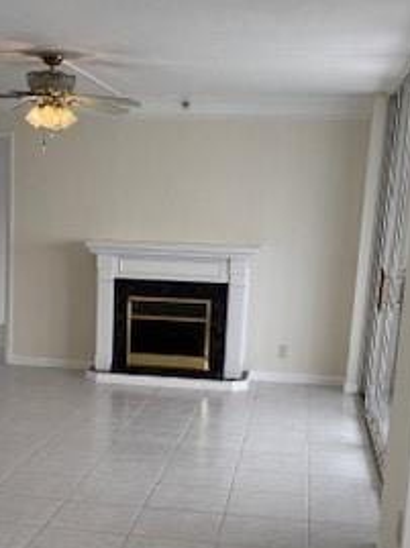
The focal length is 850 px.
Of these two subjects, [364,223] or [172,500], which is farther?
[364,223]

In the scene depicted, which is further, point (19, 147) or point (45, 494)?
point (19, 147)

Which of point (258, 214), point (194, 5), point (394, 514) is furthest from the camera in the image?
point (258, 214)

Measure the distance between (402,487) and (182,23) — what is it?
2.45 metres

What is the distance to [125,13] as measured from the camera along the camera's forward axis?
411 cm

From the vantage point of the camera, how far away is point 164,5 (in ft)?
13.0

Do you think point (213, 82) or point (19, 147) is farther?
point (19, 147)

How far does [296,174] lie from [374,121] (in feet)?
2.45

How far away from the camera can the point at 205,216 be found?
7275 mm

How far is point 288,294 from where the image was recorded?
286 inches

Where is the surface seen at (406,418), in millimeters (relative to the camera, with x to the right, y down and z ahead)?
(733, 533, 3149)

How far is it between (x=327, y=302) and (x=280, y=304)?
0.38 m

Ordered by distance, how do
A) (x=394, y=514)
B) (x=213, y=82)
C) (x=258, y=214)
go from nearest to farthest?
(x=394, y=514)
(x=213, y=82)
(x=258, y=214)

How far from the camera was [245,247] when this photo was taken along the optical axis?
7089mm

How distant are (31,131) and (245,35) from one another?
3.31m

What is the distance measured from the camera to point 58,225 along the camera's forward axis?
7436 millimetres

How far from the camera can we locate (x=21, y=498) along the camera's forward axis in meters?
4.02

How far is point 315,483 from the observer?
4.55 m

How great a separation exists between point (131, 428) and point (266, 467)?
112 centimetres

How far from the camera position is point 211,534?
3693 millimetres

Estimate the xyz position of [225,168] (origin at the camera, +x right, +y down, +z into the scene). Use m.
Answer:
(0.16, -0.85, 7.24)

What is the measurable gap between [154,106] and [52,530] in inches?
170

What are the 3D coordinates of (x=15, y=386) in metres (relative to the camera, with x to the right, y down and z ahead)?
(-1.51, 0.89, 6.65)
